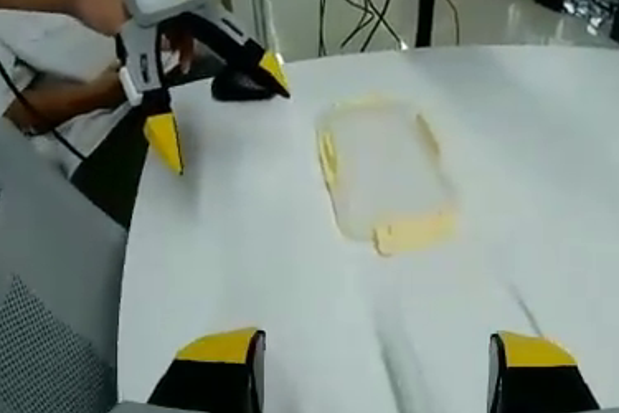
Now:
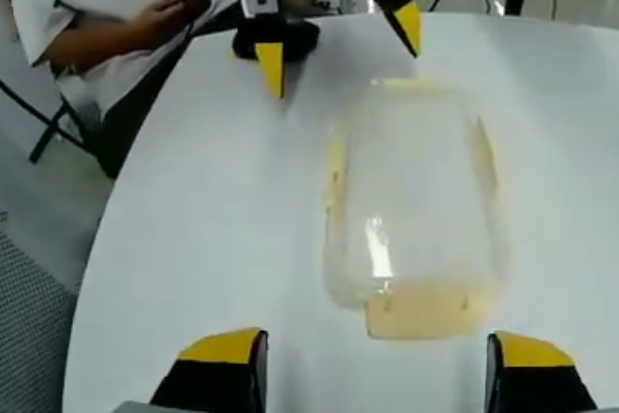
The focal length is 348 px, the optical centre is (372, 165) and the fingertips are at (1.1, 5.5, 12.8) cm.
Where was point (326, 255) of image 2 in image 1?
[333, 211]
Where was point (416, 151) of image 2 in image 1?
[380, 143]
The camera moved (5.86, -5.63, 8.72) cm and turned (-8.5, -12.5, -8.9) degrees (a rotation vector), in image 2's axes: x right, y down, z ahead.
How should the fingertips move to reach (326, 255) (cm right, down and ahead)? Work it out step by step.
Match in image 1: (333, 211)
Lens distortion: small
With the camera's turn undone = (333, 211) rotated by (8.5, 12.5, 8.9) degrees = (406, 158)
Parallax in y = 158 − 255 = -97 px
Pixels from centre = 158 − 165 = -7 px
Depth = (focal length × move down − pixels from centre × move ahead) / parallax = (348 × (-5.63) − (-7) × 8.72) / (-97) = (-1959.24 − (-61.04)) / (-97) = -1898.2 / (-97) = 19.6 cm
Right of the camera ≈ -2.7 cm
Down from the camera ≈ 5.2 cm
From the fingertips = (right, down, depth) − fingertips = (-2.7, 5.2, 19.6) − (1.1, 5.5, 12.8) = (-3.8, -0.3, 6.8) cm
Between the fingers? no
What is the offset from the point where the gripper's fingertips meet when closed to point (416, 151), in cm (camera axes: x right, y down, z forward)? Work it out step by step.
Match in image 1: (380, 143)
Lens distortion: small
With the camera's turn undone = (380, 143) rotated by (8.5, 12.5, 8.9) degrees = (466, 96)
Parallax in y = 96 − 151 = -55 px
Pixels from centre = 96 − 165 = -69 px
Depth = (focal length × move down − pixels from centre × move ahead) / parallax = (348 × (-5.63) − (-69) × 8.72) / (-55) = (-1959.24 − (-601.68)) / (-55) = -1357.56 / (-55) = 24.7 cm
Right of the camera = (x − centre x) × depth / focal length = (416 − 372) × 24.7 / 348 = 3.1 cm
Down from the camera = (y − centre y) × depth / focal length = (151 − 165) × 24.7 / 348 = -1.0 cm
From the fingertips = (right, down, depth) − fingertips = (3.1, -1.0, 24.7) − (1.1, 5.5, 12.8) = (2.0, -6.5, 11.9) cm
Between the fingers? no
